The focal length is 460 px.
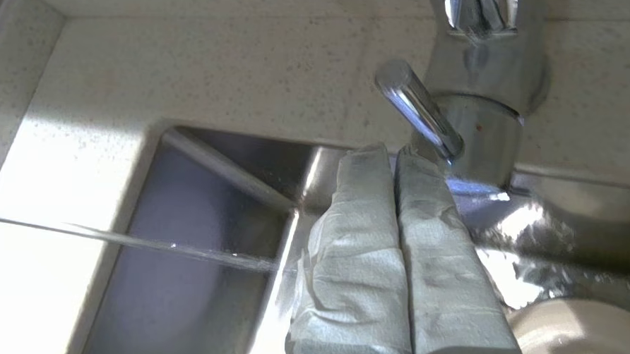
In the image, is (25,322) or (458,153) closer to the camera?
(458,153)

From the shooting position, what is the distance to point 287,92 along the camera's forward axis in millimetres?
322

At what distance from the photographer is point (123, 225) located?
363mm

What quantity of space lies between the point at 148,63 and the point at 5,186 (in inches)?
6.91

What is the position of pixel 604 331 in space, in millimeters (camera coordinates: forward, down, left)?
(337, 121, -226)

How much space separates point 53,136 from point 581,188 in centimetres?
41.8

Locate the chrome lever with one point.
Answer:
[419, 108]

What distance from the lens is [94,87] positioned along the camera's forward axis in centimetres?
41.5

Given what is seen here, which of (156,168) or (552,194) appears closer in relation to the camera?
(552,194)

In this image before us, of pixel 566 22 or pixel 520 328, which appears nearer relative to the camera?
pixel 566 22

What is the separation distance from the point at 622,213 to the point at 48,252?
0.410 m

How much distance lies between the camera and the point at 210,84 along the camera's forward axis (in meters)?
0.355

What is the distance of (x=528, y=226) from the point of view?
32.4cm

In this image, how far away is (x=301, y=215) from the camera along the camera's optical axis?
1.703 ft

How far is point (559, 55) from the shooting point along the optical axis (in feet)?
0.807

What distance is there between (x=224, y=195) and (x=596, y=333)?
0.339 meters

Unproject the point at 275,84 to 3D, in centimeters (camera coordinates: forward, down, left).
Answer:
(32.8, -6.6, 2.8)

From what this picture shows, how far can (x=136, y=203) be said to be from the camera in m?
0.367
